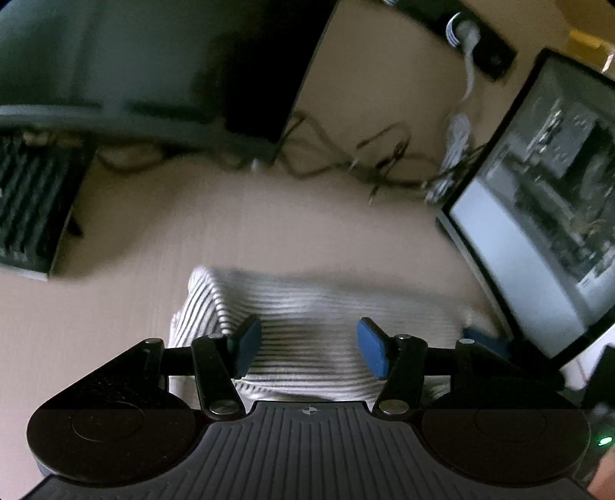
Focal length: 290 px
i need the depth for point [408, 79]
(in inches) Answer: Roughly 14.4 inches from the viewpoint.
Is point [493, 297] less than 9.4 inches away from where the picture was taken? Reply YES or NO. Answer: NO
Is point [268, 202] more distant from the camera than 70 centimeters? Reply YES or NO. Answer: NO
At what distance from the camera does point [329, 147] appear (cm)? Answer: Maybe 42.5 centimeters.
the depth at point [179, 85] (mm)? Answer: About 173 millimeters from the camera.
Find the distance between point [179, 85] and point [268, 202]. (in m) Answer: It's about 0.186 meters.
